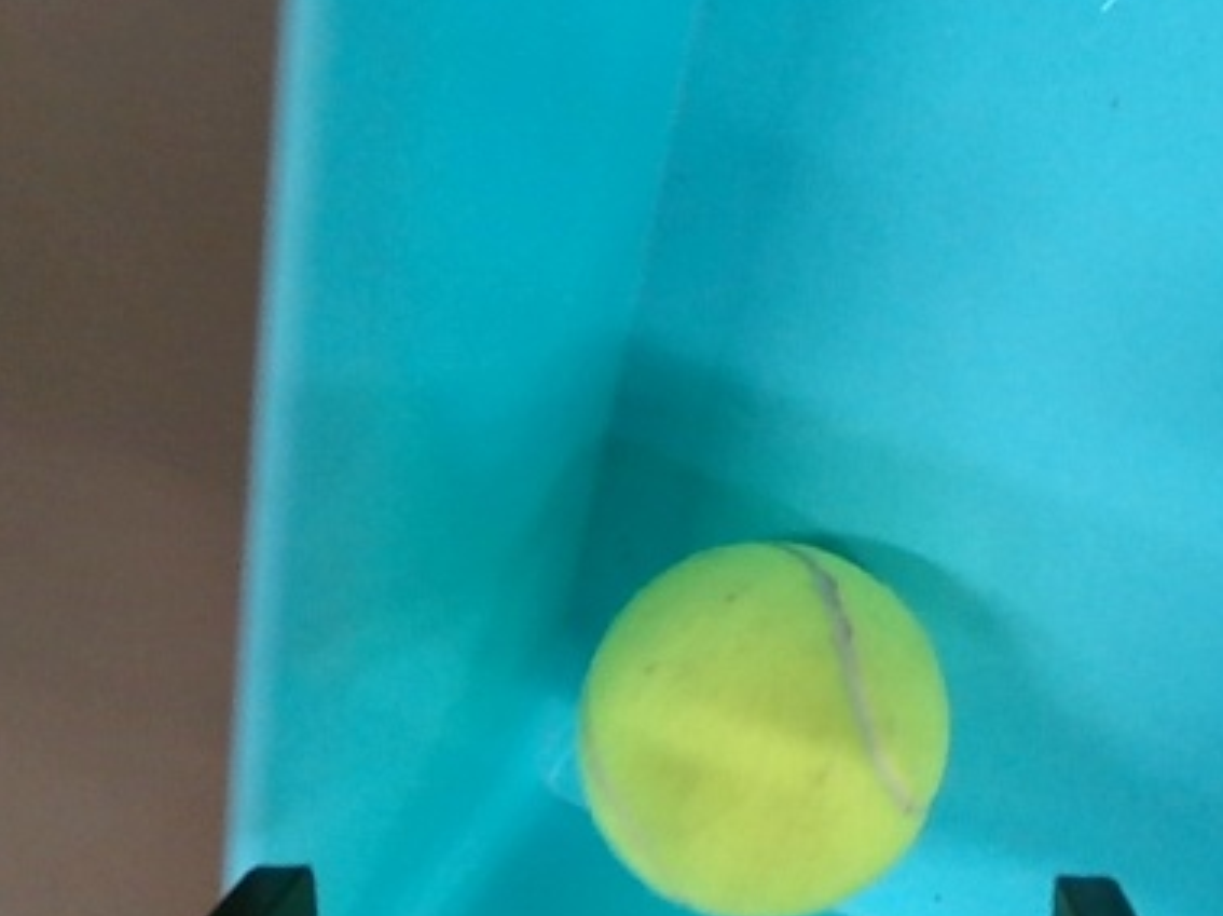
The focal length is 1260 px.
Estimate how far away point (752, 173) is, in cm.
21.4
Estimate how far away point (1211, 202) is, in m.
0.20
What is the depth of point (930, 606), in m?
0.24
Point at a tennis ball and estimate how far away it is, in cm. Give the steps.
Location: (761, 726)
Opposite edges: (577, 733), (949, 733)
Span in the image = 949 − 577 = 372 px
Real span ≈ 6.6 cm
Distance = focal length × real span / span in the image = 1260 × 6.6 / 372 = 22.4 cm
